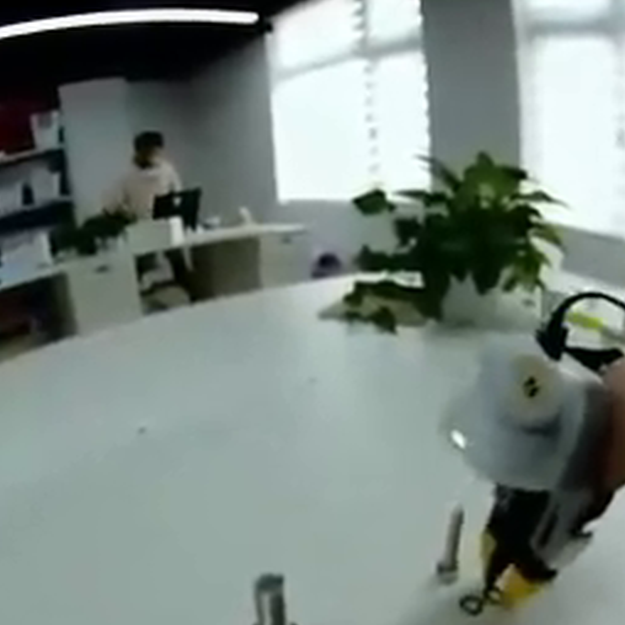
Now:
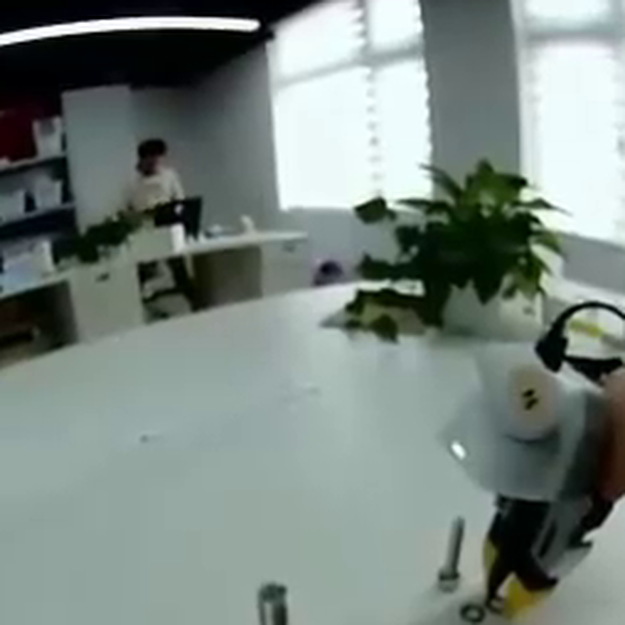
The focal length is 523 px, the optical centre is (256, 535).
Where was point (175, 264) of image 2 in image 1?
[174, 256]
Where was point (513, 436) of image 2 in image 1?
[513, 426]
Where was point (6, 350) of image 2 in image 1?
[3, 343]
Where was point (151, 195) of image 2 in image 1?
[148, 188]
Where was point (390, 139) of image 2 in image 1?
[388, 131]
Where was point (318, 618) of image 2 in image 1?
[315, 610]
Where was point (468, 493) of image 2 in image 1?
[468, 482]
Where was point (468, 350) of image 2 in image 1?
[467, 341]
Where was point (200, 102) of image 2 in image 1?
[197, 94]
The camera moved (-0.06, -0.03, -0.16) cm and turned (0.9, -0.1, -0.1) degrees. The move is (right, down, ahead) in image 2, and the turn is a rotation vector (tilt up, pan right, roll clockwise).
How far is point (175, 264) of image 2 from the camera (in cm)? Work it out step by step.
Match in image 1: (174, 256)
Lens distortion: too large to triangulate
Estimated depth ≈ 396.5 cm
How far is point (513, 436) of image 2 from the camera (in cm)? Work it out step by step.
Match in image 1: (513, 426)
Lens distortion: too large to triangulate
Estimated depth ≈ 21.3 cm
